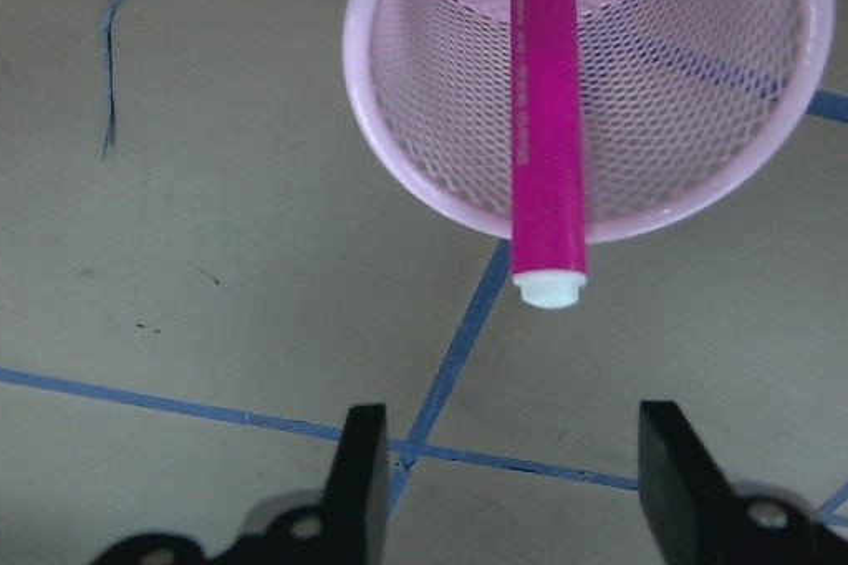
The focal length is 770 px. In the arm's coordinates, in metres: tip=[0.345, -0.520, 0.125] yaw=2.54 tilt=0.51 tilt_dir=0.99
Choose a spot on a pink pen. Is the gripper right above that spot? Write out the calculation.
Pink pen: at (549, 257)
Where the gripper would land: (484, 125)
Error right in the image ≈ 0.007 m
Error up in the image ≈ 0.039 m (as if seen from straight overhead; perspective puts the point's pixel below the landing spot)
Image right, in the arm's axes = (cos(yaw), sin(yaw)) = (cos(2.54), sin(2.54)) = (-0.824, 0.566)
Image up, in the arm's axes = (-sin(yaw), cos(yaw)) = (-0.566, -0.824)
Move = error right · image right + error up · image up = 0.007 · (-0.824, 0.566) + 0.039 · (-0.566, -0.824) = (-0.028, -0.028) m
Goal = tip + move = (0.345, -0.520) + (-0.028, -0.028) = (0.317, -0.548) m
Length of the move = √((-0.028)² + (-0.028)²) = 0.040 m
Lined up (within 0.02 m)? 0.040 ≥ 0.02, so no
